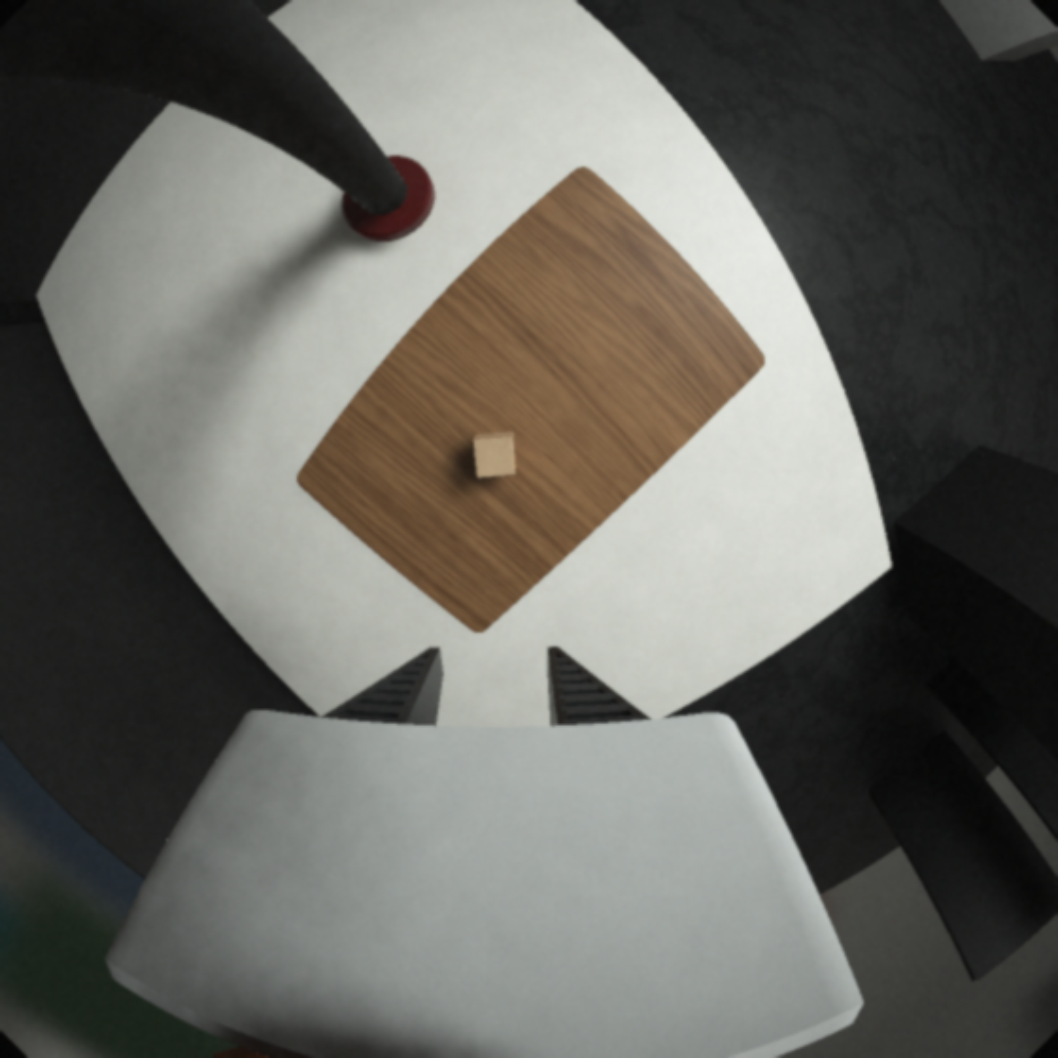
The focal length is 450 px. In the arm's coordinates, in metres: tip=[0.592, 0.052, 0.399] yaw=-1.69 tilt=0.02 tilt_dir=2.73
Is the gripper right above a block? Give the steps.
Block: at (494, 454)
Spot straight below the gripper: (514, 450)
Gap right in the picture ~ -0.018 m
Gap up in the picture ~ 0.003 m
Picture right, in the arm's axes = (cos(yaw), sin(yaw)) = (cos(-1.69), sin(-1.69)) = (-0.119, -0.993)
Picture up, in the arm's axes = (-sin(yaw), cos(yaw)) = (0.993, -0.119)
Move = gap right * picture right + gap up * picture up = -0.018 * (-0.119, -0.993) + 0.003 * (0.993, -0.119) = (0.005, 0.018) m
Target = tip + move = (0.592, 0.052) + (0.005, 0.018) = (0.597, 0.070) m
Distance to move = sqrt(0.005**2 + 0.018**2) = 0.019 m
Lined up (within 0.02 m)? 0.019 < 0.02, so yes
